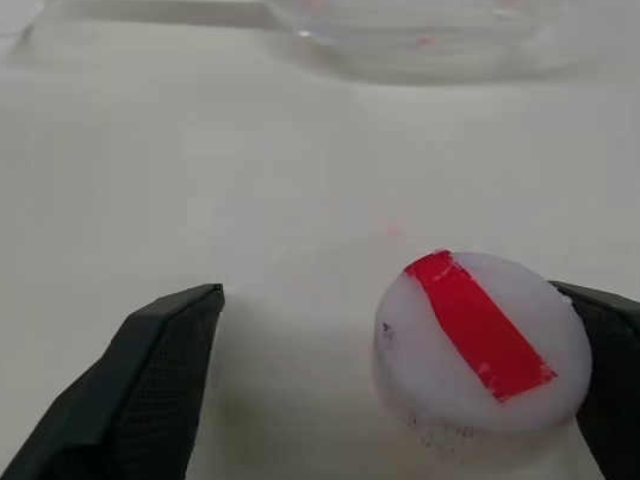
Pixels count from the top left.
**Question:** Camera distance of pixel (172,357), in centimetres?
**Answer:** 7.4 cm

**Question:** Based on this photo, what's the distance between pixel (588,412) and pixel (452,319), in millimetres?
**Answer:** 27 mm

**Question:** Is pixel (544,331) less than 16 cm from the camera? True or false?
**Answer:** true

